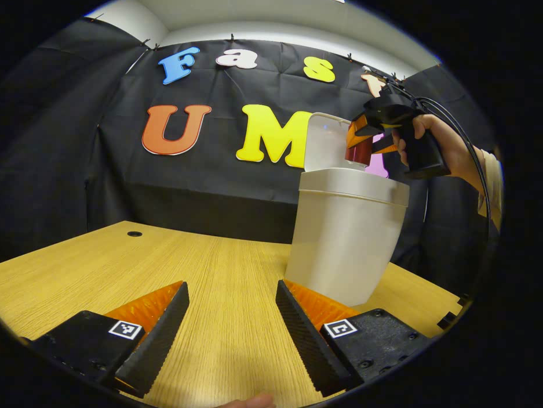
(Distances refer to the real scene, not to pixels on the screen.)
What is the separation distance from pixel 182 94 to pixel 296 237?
2.643 ft

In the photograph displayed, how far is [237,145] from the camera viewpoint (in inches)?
26.51

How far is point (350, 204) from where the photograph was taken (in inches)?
9.58

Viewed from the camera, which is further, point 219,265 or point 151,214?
point 151,214

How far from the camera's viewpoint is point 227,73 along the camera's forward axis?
2.171 feet

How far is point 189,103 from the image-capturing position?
629mm

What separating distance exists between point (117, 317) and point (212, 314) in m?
0.19

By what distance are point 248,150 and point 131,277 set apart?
2.000 feet

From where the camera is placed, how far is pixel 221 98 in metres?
0.66

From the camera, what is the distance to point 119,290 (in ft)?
0.63

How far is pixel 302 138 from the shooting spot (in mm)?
732

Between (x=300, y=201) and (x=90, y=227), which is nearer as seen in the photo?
(x=300, y=201)

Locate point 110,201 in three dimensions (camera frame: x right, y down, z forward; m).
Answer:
(-0.643, -0.017, 0.544)

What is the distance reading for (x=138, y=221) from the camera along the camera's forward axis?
0.58 metres

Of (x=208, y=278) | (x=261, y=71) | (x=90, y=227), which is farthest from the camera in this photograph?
(x=261, y=71)

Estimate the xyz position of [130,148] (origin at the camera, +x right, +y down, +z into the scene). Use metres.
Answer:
(-0.559, -0.271, 0.560)

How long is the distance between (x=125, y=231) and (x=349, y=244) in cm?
60.4

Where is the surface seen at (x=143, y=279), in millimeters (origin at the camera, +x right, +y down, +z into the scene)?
(-225, 157, 249)

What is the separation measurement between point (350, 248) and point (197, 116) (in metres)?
0.74

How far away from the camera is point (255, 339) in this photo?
0.18 m

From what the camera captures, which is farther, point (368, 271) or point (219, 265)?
point (219, 265)

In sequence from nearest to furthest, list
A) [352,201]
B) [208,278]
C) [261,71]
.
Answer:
[352,201]
[208,278]
[261,71]

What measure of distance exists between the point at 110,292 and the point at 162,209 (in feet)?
1.56
